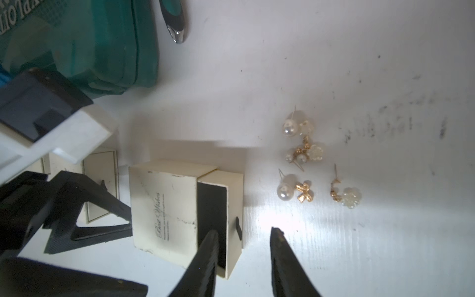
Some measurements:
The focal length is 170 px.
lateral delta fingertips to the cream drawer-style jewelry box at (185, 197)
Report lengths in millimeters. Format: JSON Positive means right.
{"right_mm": -40}
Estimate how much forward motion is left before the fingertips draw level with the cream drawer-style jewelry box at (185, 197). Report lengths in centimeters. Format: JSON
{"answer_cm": 3.3}
